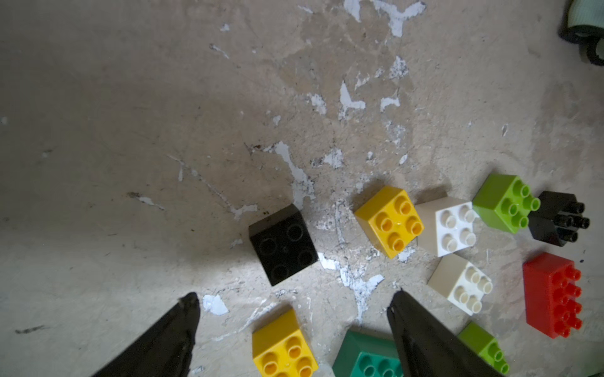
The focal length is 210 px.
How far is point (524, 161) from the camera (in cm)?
18.7
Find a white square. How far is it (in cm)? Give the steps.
Location: (458, 280)
Opposite edges: (449, 300), (474, 266)
Apparent size = sqrt((474 - 449)**2 + (300 - 266)**2) = 42 px
Physical size ~ 3.1 cm
Depth = focal length * physical size / apparent size = 210 * 3.1 / 42 = 15.5 cm
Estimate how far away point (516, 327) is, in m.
0.209
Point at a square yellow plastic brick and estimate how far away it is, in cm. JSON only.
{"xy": [391, 223], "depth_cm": 13.3}
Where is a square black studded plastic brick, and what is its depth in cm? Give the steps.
Location: (280, 237)
Opposite edges: (258, 256), (308, 232)
Apparent size = sqrt((308 - 258)**2 + (256 - 232)**2) = 55 px
Physical size ~ 3.1 cm
Depth = focal length * physical size / apparent size = 210 * 3.1 / 55 = 11.8 cm
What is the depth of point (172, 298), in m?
0.128
